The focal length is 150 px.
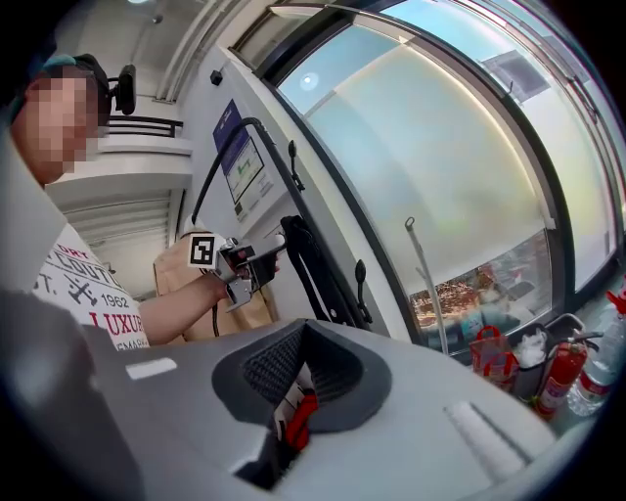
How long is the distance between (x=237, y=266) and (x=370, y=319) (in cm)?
27.0

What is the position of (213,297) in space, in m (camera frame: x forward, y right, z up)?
(0.285, -0.220, -0.111)

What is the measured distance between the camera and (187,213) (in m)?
1.405

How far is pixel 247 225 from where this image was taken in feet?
2.329

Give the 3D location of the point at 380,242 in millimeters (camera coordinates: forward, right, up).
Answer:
(639, 309, 29)

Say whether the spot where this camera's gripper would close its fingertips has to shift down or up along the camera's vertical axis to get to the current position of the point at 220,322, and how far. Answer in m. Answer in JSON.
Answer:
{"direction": "down", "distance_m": 0.287}

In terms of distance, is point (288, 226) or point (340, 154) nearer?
point (288, 226)

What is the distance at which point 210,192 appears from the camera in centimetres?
91.9

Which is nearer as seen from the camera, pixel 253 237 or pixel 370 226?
pixel 370 226

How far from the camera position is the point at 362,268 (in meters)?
0.241

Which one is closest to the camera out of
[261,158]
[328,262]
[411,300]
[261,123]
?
[328,262]

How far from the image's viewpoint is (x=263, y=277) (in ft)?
1.034

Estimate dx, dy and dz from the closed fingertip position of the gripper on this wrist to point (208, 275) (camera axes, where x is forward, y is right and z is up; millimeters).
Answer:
(177, -220, -6)

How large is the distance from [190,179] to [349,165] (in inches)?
64.44

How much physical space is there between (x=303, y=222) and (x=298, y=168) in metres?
0.320

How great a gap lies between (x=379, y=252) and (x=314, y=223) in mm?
471

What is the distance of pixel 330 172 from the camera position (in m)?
0.667

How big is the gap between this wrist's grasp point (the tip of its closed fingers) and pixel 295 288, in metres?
0.568

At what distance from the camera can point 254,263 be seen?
0.967ft

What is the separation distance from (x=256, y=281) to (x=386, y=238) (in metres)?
0.662

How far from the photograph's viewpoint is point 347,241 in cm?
47.0

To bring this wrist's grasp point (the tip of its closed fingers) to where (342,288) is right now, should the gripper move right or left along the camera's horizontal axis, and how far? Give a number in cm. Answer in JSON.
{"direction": "right", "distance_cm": 6.2}

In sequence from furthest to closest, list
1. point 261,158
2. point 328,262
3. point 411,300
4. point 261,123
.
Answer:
point 411,300 → point 261,158 → point 261,123 → point 328,262

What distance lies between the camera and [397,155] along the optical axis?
1.991 ft

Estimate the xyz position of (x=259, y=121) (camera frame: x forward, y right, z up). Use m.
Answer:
(0.318, -0.144, 0.347)

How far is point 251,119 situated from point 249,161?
12.98 inches

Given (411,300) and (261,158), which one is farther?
(411,300)
